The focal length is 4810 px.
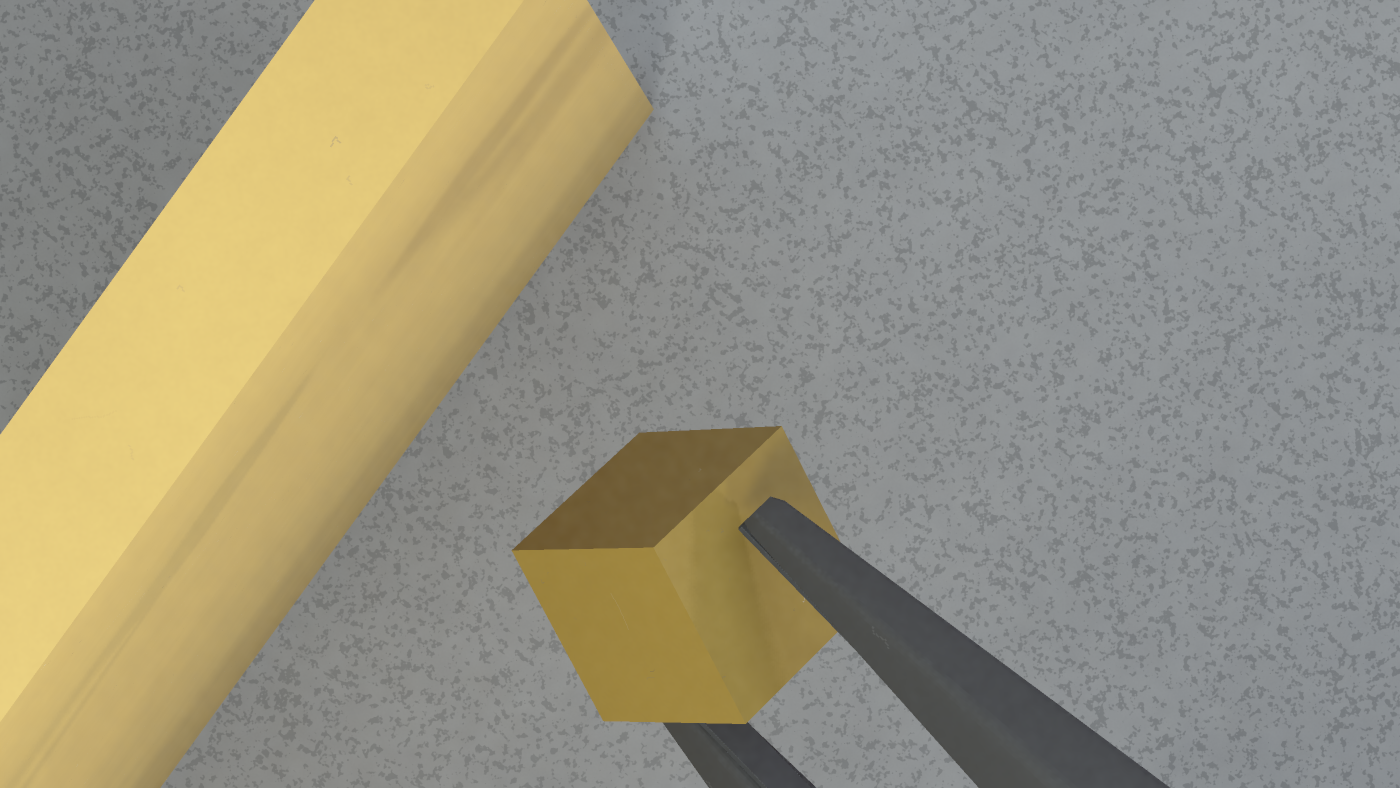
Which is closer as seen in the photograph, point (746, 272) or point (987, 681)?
point (987, 681)

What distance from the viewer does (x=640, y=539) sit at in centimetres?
66.3

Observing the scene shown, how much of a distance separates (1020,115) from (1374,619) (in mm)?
214

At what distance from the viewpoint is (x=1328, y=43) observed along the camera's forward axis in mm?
1661

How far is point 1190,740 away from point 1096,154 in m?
0.206

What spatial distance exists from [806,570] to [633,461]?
0.133ft

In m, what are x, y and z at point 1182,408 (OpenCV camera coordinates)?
(0.167, 0.005, 1.667)

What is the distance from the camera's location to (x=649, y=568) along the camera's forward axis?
2.172ft

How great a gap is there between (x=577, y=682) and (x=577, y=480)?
7.0 cm

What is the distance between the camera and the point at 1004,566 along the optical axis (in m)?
1.669

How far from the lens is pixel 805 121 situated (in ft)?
5.455

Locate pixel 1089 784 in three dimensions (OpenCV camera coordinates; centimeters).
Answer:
(5.3, 5.3, 65.0)

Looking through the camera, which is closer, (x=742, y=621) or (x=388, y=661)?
(x=742, y=621)

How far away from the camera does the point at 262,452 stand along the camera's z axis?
2.375ft

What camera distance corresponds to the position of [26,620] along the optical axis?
57.2 cm

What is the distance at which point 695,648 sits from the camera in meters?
0.666

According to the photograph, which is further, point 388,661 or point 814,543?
point 388,661

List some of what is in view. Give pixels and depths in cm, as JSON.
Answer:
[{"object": "cube", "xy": [678, 577], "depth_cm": 66.2}]
